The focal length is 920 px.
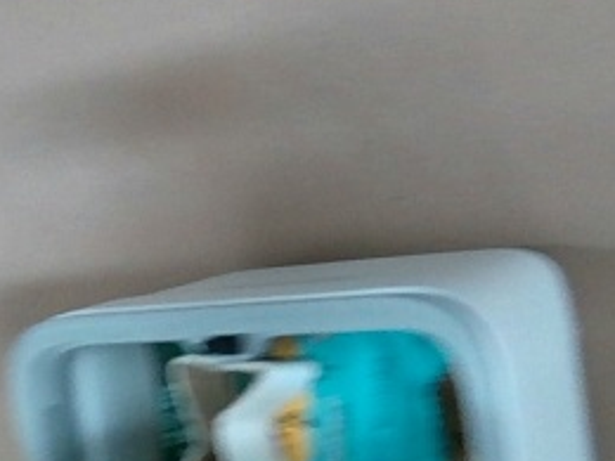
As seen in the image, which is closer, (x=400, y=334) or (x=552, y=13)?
(x=400, y=334)

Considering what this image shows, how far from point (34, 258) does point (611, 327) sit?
10.17 inches

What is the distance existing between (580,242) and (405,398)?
0.364 ft

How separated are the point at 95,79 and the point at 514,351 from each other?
0.245 m

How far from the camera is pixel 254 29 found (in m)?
0.365

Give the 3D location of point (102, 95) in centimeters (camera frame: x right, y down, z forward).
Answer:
(-9.1, -6.0, 40.2)

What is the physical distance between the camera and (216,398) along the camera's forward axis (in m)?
0.261

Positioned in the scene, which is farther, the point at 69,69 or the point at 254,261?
the point at 69,69

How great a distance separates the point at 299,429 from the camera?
0.823 ft

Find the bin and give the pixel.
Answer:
(533, 332)

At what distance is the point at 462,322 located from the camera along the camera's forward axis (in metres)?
0.217

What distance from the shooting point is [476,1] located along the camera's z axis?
0.325m

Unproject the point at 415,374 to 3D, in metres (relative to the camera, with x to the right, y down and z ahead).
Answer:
(0.028, 0.037, 0.240)

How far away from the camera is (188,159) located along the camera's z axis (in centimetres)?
38.5

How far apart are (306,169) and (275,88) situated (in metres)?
0.035

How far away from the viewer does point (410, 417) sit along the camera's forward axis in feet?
0.796

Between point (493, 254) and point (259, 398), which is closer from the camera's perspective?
point (259, 398)

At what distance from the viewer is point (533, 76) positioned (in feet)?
1.049
